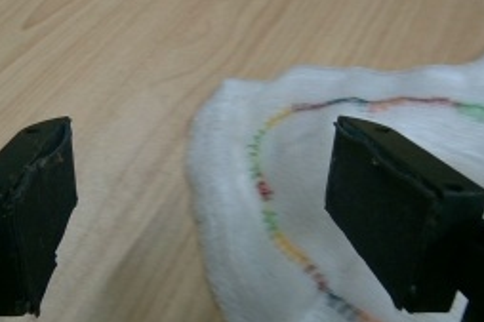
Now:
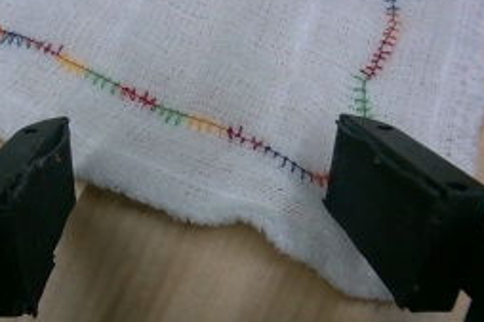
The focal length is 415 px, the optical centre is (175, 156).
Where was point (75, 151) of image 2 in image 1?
moved
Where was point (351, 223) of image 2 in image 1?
on the gripper
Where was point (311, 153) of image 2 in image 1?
moved
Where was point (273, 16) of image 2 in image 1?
out of view
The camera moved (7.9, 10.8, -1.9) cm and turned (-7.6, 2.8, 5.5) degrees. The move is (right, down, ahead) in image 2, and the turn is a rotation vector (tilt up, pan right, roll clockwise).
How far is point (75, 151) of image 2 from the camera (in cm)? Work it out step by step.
Same point in image 1: it moved, so can't triangulate
Estimated depth ≈ 10.0 cm
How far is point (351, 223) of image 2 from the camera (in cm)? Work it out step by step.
Same point in image 1: it moves with the camera, so can't triangulate
Estimated depth ≈ 8.5 cm
